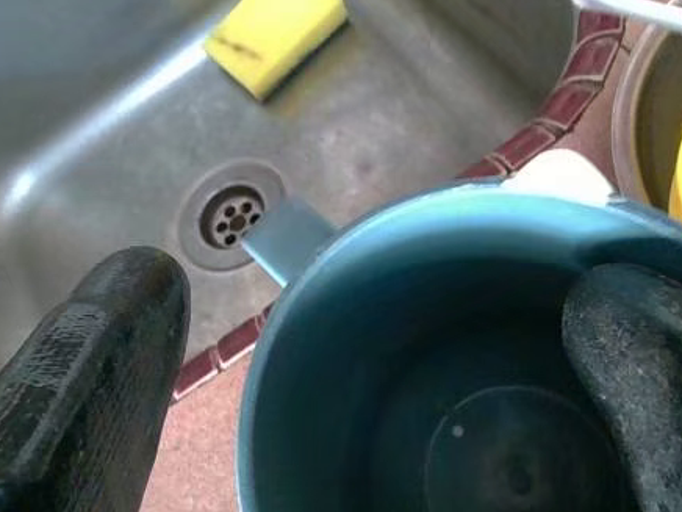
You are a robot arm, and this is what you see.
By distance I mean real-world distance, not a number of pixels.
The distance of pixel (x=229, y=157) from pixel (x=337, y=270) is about 368 millimeters.
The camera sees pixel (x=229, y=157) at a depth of 460 millimeters.
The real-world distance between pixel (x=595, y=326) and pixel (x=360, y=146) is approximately 346 millimeters.
